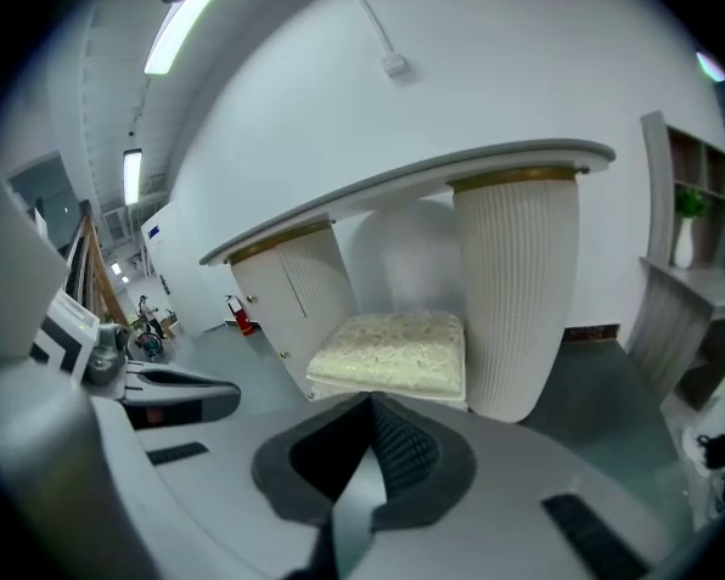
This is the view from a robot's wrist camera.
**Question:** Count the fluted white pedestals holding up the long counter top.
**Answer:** Two pedestals

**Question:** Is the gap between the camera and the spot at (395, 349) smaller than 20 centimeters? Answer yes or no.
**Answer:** No.

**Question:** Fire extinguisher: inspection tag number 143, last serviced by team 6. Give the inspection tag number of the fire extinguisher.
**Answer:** Tag number 143

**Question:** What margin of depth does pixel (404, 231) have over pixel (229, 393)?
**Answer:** By about 65.2 centimeters.

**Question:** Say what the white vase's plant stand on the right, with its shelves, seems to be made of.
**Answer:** Greyish wood or wood-look board

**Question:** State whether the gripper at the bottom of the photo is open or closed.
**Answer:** The gripper is open.

